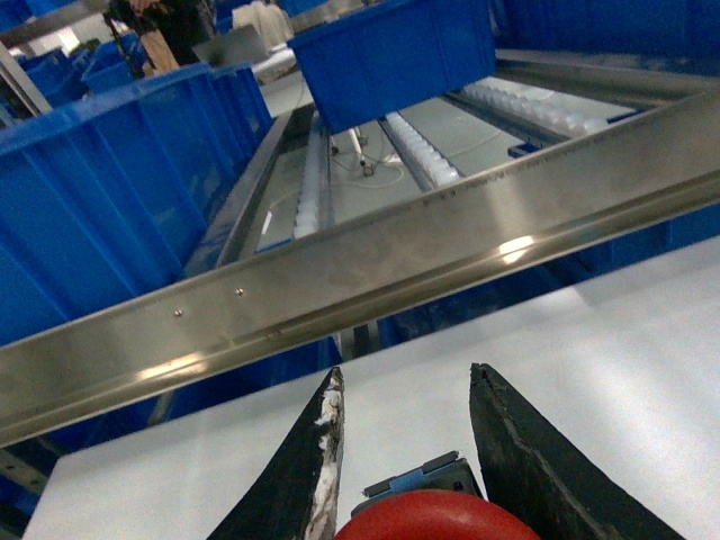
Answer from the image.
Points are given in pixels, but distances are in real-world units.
Straight-line distance, the spot at pixel (696, 167) to the spot at pixel (633, 458): 9.2 inches.
Of the pair the spot at pixel (165, 98) and the spot at pixel (478, 73), the one farther out is the spot at pixel (478, 73).
The picture puts the spot at pixel (221, 370) at a depth of 16.1 inches.
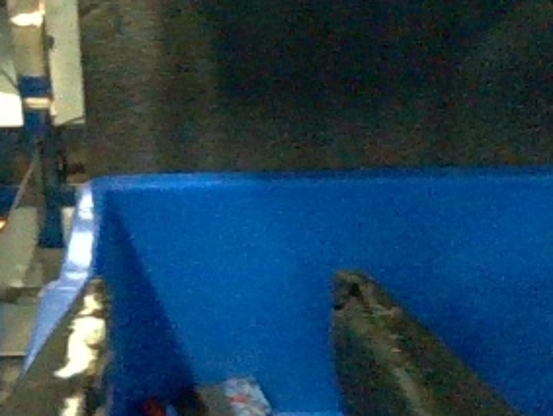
Straight-line distance, the spot at pixel (301, 165) to the spot at pixel (364, 190): 1.5 inches.
The picture puts the spot at pixel (364, 190) at a depth of 18.0 inches.
